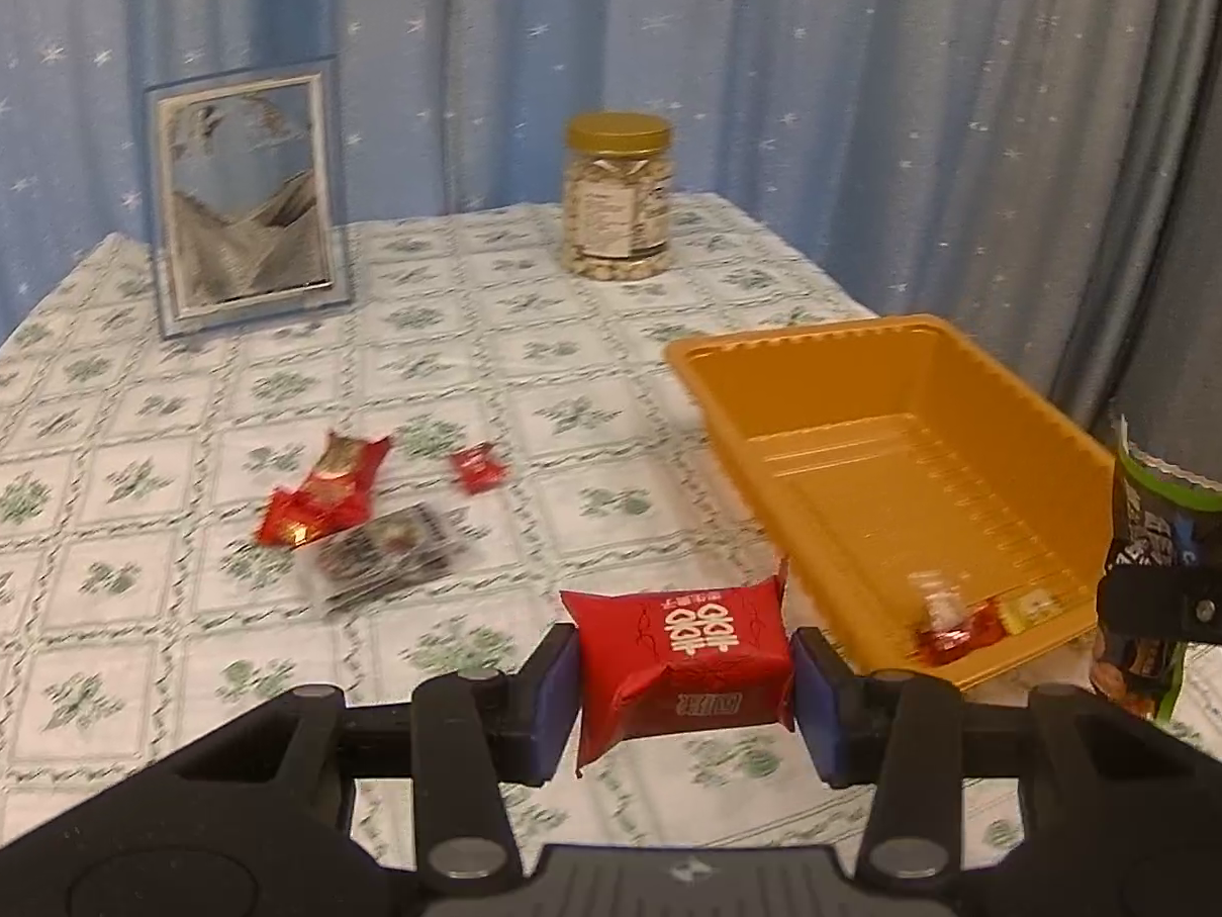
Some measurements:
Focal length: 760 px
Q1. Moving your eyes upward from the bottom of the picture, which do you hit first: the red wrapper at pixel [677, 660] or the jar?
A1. the red wrapper

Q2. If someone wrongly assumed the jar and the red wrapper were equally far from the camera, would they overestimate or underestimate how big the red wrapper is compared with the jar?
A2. overestimate

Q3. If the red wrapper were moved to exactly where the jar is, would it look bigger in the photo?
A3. no

